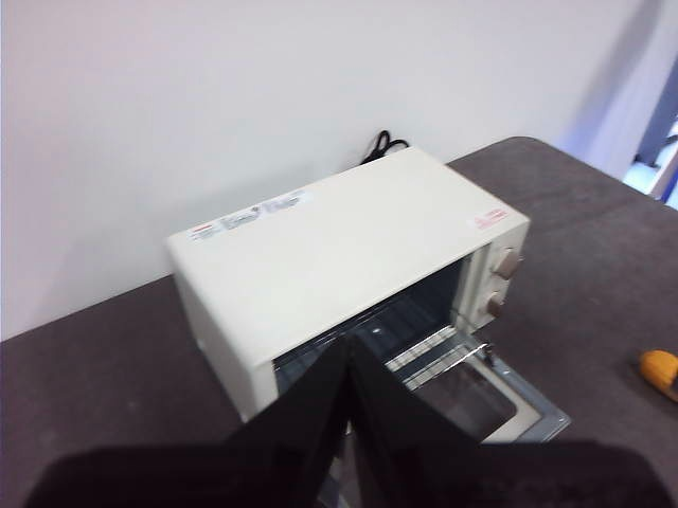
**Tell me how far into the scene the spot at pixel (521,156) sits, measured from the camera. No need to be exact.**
It's 1.05 m away.

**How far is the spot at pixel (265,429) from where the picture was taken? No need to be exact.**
The depth is 0.08 m.

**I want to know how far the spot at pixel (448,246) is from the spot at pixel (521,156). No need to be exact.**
Just about 0.63 m.

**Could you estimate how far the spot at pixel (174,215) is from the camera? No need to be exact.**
Close to 0.73 m.

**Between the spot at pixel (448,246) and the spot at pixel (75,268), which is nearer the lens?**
The spot at pixel (448,246) sits closer.

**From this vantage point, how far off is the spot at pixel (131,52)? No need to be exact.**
I'd say 0.57 m.

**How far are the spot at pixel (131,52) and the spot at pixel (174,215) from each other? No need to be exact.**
Around 0.24 m, point to point.

